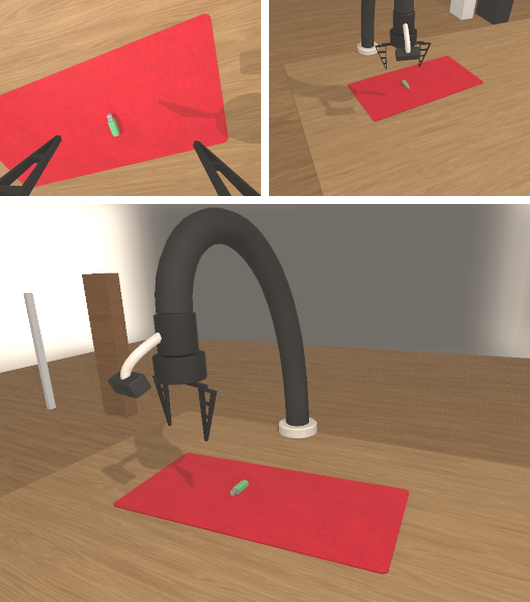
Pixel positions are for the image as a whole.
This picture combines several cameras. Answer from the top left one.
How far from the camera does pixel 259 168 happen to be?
0.993 feet

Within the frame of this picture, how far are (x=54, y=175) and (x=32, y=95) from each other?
0.197m

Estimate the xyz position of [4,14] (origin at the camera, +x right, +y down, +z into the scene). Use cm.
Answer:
(-17.7, -11.7, 18.6)

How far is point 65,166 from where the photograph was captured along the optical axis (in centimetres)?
31.0

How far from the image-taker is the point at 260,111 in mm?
246

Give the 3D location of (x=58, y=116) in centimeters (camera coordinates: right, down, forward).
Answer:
(-13.0, 3.3, 25.5)

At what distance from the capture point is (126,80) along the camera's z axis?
0.223 metres

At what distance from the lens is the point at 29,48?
20.6cm

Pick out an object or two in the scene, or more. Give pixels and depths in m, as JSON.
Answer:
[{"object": "plug", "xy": [113, 125], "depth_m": 0.246}]

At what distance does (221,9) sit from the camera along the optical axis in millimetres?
182

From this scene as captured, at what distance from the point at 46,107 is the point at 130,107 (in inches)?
5.89

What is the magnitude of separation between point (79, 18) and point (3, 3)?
10.4 centimetres

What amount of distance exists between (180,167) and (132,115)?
0.161 m

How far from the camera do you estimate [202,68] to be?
0.213m

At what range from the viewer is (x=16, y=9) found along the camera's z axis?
7.21 inches
